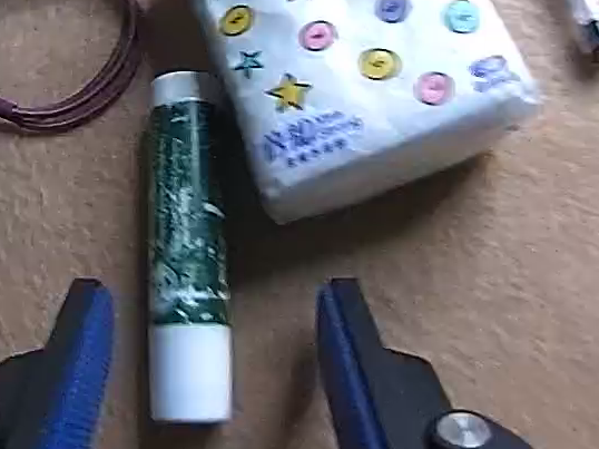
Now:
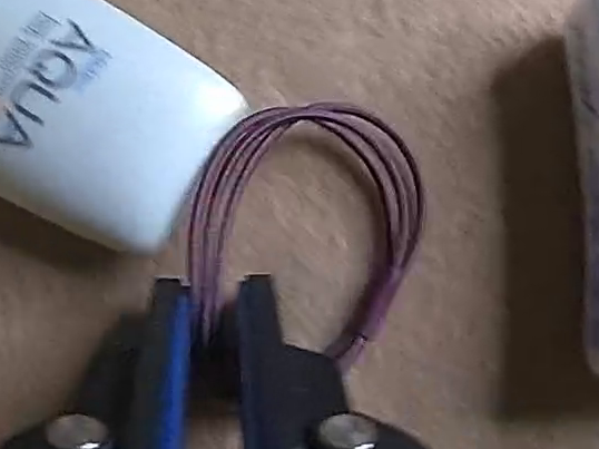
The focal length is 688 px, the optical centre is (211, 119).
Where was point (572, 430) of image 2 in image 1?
[291, 281]
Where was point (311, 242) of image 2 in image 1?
[24, 201]
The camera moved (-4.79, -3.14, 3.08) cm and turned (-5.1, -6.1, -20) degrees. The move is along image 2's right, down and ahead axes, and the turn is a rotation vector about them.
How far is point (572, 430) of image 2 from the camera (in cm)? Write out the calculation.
In image 1: (291, 281)
Lens distortion: too large to triangulate
Estimated depth ≈ 10.7 cm
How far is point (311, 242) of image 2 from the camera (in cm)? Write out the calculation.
In image 1: (24, 201)
Lens distortion: small
Without the rotation = (24, 201) rotated by (5.1, 6.1, 20) degrees = (94, 85)
Parallax in x = 94 - 311 = -217 px
Pixels from centre = 94 - 211 = -117 px
Depth = (focal length * move right - pixels from centre * move ahead) / parallax = (688 * (-4.79) - (-117) * 3.08) / (-217) = (-3295.52 - (-360.36)) / (-217) = -2935.16 / (-217) = 13.5 cm
